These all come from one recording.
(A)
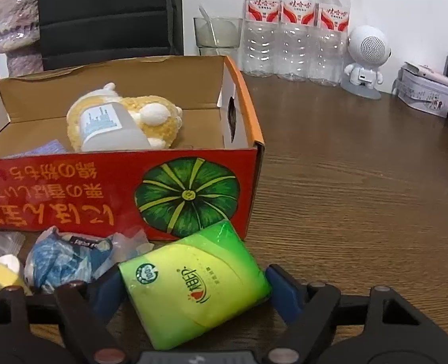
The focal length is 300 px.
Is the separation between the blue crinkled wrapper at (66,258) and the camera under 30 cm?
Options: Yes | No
Yes
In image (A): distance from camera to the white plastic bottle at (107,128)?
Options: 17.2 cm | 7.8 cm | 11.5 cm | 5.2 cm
17.2 cm
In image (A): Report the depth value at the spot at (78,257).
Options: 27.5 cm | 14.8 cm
14.8 cm
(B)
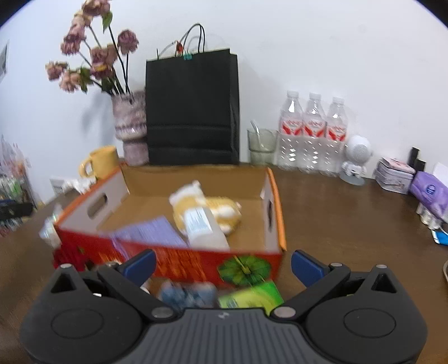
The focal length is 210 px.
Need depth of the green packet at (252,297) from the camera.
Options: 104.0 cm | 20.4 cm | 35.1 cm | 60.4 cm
20.4 cm
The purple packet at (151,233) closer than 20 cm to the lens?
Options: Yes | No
No
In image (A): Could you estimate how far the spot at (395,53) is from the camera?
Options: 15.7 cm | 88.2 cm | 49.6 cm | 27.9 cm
49.6 cm
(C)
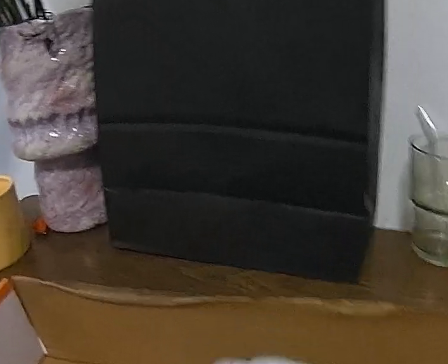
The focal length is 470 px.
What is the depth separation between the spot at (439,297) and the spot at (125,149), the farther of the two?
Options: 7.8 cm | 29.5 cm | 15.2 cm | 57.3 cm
7.8 cm
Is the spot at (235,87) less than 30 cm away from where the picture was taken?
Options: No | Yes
No
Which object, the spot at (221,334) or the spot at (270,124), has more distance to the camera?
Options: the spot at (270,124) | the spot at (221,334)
the spot at (270,124)
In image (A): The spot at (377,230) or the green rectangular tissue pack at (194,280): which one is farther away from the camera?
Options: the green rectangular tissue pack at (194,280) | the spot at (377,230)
the spot at (377,230)
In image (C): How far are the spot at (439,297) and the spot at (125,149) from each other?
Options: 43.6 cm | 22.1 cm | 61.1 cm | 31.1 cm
31.1 cm
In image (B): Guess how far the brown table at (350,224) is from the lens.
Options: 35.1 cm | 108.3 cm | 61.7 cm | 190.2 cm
35.1 cm
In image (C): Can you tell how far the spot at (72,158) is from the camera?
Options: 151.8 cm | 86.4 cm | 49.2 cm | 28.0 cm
49.2 cm
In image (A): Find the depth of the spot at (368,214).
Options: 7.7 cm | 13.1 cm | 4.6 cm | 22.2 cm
22.2 cm
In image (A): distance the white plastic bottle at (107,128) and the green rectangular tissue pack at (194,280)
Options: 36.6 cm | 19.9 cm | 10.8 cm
10.8 cm
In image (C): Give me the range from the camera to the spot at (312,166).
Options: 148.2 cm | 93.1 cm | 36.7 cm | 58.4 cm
36.7 cm
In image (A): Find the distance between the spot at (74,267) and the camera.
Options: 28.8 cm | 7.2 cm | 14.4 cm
14.4 cm
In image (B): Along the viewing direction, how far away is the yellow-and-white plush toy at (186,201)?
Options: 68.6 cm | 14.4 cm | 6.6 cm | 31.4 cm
31.4 cm
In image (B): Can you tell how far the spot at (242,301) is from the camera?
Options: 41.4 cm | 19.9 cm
19.9 cm
